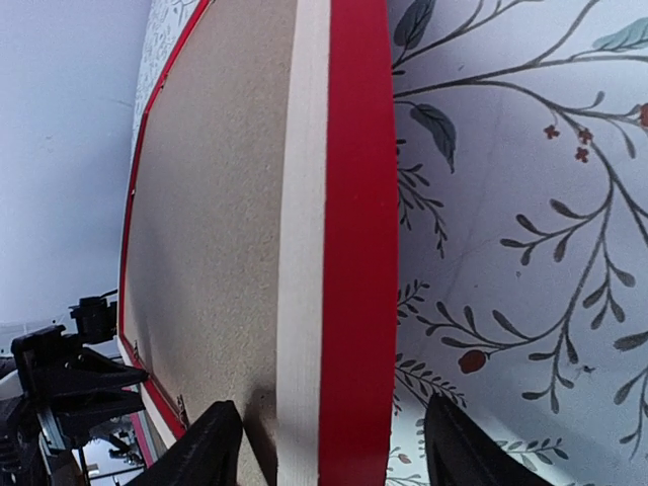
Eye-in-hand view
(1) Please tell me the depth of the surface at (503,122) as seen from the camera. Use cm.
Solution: ~8.8 cm.
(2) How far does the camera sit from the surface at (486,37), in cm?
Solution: ~8.7 cm.
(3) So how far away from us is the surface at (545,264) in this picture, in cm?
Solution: ~8.2 cm.
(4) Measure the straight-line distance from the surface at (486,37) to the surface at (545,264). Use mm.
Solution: ~71 mm.
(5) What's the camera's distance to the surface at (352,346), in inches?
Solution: ~2.5 in.
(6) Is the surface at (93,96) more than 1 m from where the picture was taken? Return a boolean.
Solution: False
